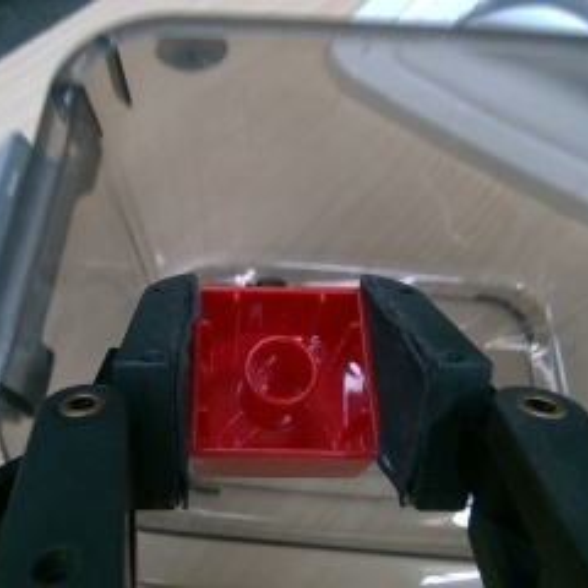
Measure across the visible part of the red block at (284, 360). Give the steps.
True size ≈ 3.7 cm
Endpoints: (284, 287), (284, 476)
Size in the image = 476 - 287 = 189 px
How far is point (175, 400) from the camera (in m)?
0.077
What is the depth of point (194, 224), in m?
0.280
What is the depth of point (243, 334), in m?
0.112
